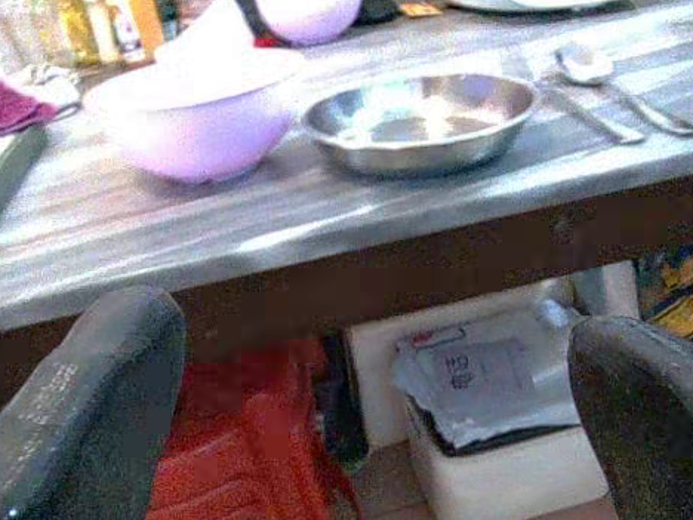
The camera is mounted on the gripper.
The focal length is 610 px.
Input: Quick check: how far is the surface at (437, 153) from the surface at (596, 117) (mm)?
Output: around 149 mm
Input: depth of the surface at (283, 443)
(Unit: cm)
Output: around 61.0 cm
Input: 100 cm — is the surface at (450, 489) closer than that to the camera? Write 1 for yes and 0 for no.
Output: 1
